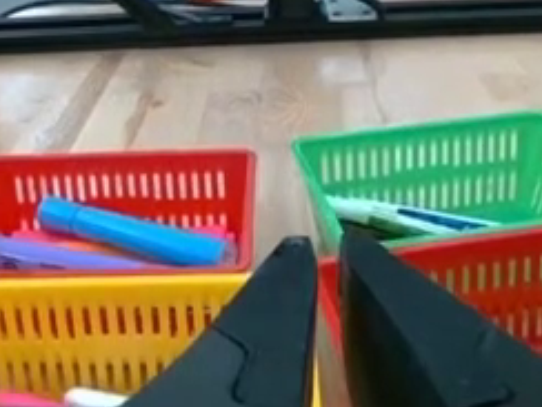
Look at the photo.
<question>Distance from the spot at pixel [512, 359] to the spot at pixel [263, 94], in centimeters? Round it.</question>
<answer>56</answer>
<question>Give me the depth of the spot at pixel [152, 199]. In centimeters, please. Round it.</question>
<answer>41</answer>
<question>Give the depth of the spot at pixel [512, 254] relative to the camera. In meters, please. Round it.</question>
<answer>0.32</answer>
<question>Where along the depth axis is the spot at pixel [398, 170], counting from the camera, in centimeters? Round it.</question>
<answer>42</answer>
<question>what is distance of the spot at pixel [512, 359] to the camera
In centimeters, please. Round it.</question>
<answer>7</answer>
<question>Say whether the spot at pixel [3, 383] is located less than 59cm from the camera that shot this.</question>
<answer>Yes.</answer>
